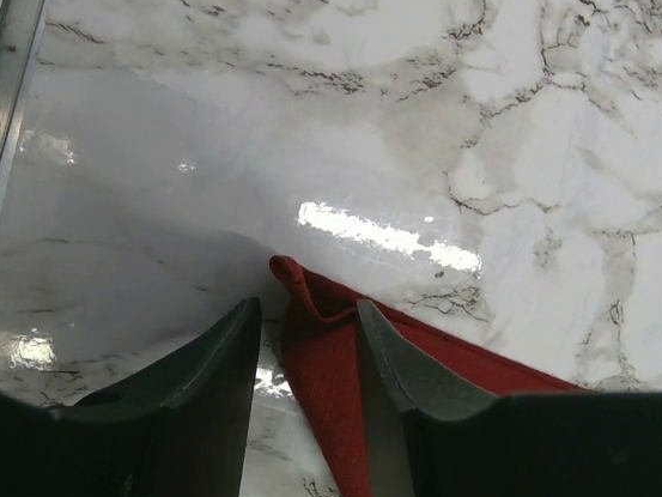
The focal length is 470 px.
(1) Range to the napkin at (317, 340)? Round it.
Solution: 16 centimeters
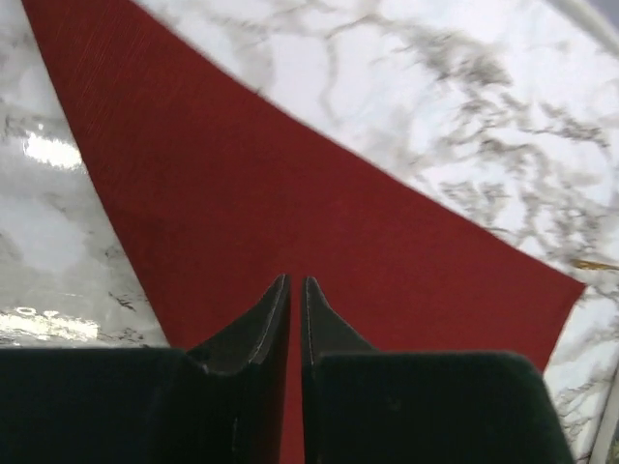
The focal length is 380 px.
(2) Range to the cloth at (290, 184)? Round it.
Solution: 23 centimeters
